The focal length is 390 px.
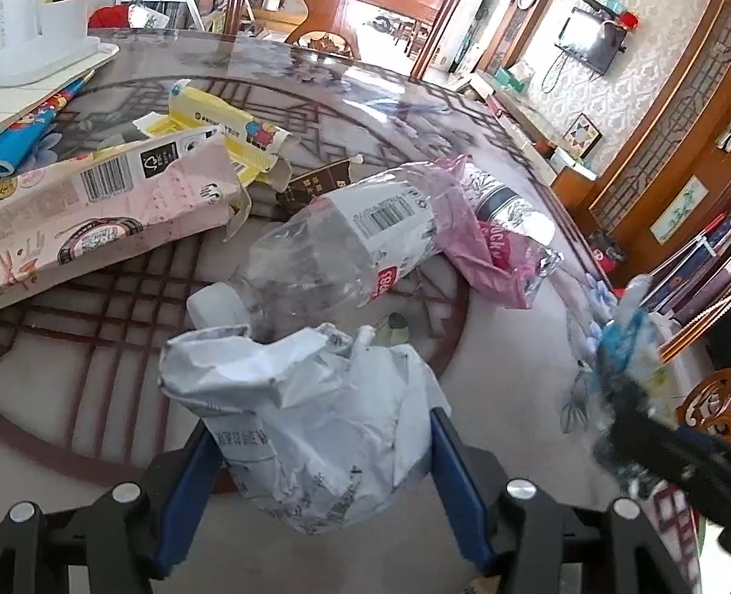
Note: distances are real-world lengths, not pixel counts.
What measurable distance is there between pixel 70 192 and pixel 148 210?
0.044m

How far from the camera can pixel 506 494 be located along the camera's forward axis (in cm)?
7.2

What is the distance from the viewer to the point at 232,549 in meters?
0.122

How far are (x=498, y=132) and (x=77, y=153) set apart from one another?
60.7 cm

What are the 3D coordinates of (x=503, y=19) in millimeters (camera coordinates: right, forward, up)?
(1656, 3324, 3152)

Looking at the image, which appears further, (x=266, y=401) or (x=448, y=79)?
(x=448, y=79)

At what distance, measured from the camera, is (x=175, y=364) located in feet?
0.264

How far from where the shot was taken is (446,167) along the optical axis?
0.897 feet

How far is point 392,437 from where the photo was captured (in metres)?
0.091

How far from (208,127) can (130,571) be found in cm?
19.3

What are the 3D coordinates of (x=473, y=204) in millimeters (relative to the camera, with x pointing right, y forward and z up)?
(93, 312, 78)

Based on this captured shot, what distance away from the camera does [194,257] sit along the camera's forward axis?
206mm

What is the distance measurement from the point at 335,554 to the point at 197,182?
186 millimetres

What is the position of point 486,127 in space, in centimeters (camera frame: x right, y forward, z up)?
(20.8, 58.0, 28.3)

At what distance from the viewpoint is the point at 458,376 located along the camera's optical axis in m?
0.222

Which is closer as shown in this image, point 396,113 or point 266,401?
point 266,401

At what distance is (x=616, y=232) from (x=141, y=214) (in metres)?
2.692

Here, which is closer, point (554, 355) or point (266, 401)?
point (266, 401)

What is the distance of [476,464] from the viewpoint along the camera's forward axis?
8.6 cm

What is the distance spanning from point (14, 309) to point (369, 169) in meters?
0.298

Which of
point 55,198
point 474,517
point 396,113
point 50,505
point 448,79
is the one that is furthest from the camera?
point 448,79

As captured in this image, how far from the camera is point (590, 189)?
2361mm

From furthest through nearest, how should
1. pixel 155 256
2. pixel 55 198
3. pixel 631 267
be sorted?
pixel 631 267
pixel 155 256
pixel 55 198
